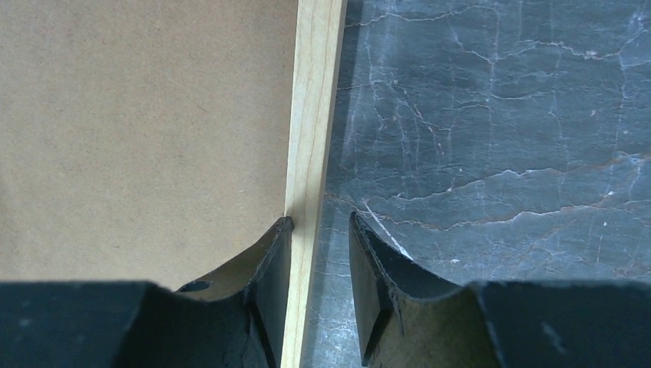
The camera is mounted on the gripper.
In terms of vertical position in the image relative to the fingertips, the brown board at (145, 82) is further up.
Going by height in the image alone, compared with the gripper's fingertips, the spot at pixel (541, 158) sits higher.
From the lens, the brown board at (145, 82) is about 0.144 m away.
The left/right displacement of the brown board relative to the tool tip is 0.076 m to the left.
